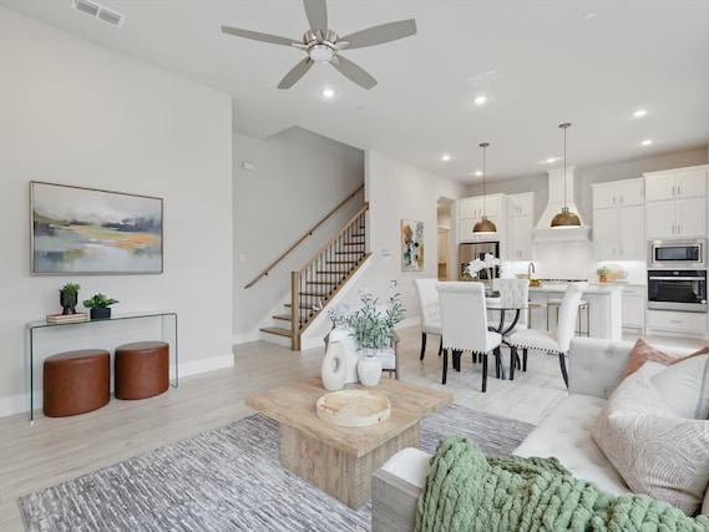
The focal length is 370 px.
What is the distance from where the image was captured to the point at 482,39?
336 centimetres

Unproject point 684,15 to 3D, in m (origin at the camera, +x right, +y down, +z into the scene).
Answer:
(2.70, -2.05, 3.07)

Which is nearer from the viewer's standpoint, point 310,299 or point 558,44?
point 558,44

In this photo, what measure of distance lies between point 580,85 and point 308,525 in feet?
16.2

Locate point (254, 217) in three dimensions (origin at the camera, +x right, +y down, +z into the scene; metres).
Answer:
(-1.68, -0.81, 6.15)

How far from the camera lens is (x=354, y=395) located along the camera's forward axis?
2098 millimetres

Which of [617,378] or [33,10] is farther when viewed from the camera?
[33,10]

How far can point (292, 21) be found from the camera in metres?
3.10

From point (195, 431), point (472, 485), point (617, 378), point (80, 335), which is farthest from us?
point (80, 335)

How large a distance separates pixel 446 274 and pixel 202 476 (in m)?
8.43

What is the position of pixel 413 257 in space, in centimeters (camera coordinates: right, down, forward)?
(119, -18, 756)

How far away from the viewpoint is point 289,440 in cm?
217

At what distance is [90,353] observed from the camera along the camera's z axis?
124 inches

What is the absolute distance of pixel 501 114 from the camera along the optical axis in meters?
5.01

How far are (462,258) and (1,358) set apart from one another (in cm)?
807

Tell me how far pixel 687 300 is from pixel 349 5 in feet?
22.5

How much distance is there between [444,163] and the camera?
7529 mm

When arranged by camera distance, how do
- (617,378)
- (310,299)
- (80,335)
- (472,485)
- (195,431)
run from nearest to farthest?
(472,485), (617,378), (195,431), (80,335), (310,299)

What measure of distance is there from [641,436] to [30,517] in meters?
2.64

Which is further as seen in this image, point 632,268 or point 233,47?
point 632,268

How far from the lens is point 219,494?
1.97m

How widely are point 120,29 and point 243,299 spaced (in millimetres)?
3839

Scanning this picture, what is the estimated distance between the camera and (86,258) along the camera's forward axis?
332 cm
